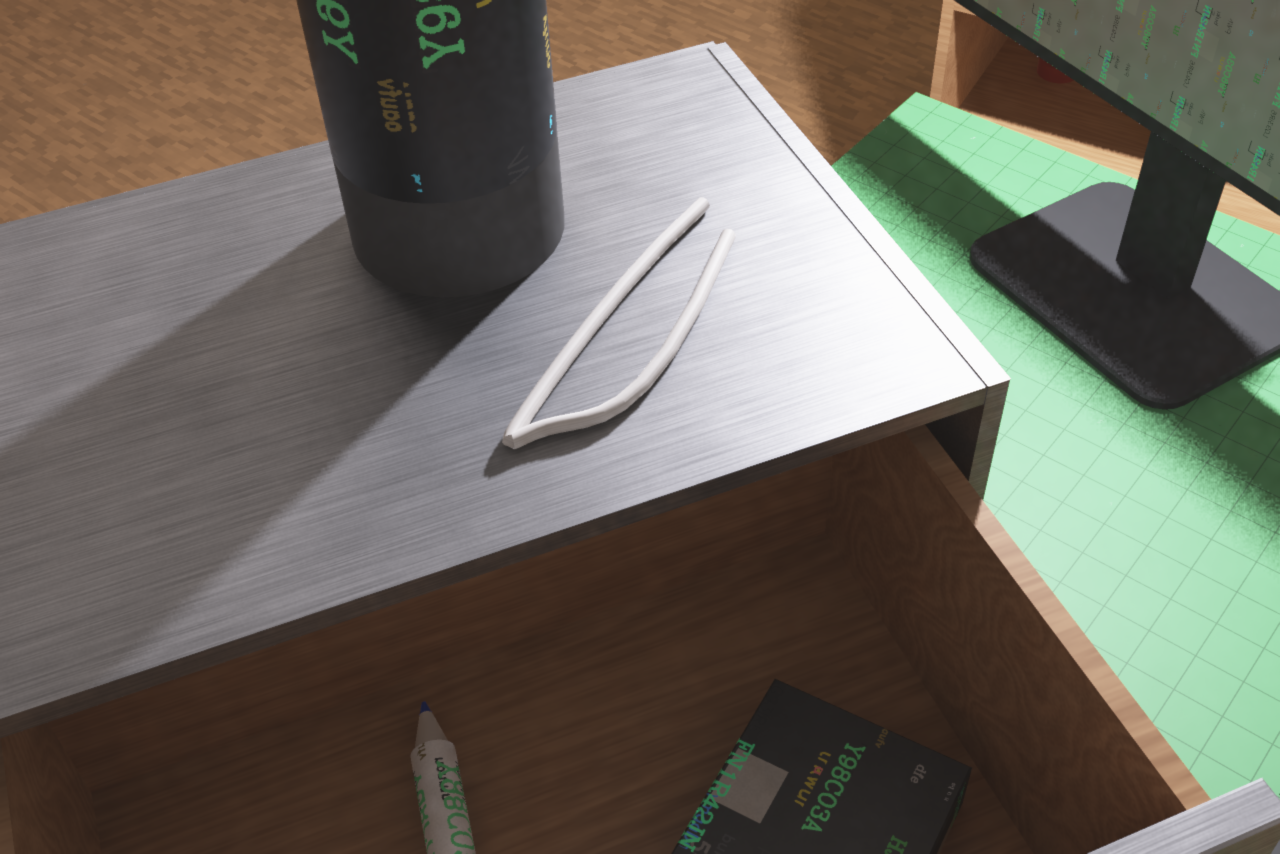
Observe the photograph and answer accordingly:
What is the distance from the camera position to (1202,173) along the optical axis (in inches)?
39.95

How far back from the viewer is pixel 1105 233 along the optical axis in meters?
1.15

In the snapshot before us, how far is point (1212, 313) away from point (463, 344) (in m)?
0.79

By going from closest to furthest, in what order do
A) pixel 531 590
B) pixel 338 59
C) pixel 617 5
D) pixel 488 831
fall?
pixel 338 59, pixel 488 831, pixel 531 590, pixel 617 5

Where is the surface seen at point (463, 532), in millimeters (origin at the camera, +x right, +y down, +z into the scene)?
(-51, 31, 417)

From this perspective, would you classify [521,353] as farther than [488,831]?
No

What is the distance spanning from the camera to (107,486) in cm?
43.3

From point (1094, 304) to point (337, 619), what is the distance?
828mm

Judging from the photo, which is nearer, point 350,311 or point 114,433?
point 114,433

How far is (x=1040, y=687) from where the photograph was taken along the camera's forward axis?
0.45 meters

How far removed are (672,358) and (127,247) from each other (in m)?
0.20

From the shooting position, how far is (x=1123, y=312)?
3.572 feet

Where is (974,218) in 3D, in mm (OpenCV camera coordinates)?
(276, -172, 1186)

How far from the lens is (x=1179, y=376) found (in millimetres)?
1041

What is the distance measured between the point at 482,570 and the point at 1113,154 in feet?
4.62

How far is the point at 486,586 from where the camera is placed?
20.72 inches

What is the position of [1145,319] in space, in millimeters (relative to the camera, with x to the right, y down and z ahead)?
(381, -81, 1083)

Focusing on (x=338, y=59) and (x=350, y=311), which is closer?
(x=338, y=59)

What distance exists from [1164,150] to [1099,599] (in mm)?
342

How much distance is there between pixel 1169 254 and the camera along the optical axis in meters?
1.08

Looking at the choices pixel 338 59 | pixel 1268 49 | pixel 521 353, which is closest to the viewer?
pixel 338 59

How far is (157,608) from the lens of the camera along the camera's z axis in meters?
0.40

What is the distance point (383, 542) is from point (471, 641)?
13.9cm
